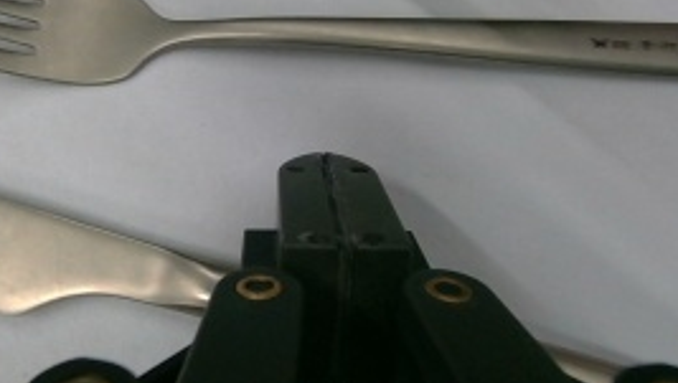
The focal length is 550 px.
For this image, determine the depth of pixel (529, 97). 124mm.
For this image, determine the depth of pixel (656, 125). 126mm.
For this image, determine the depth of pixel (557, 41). 123mm.
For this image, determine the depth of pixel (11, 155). 108mm.
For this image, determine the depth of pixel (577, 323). 117mm.
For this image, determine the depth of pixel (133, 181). 110mm.
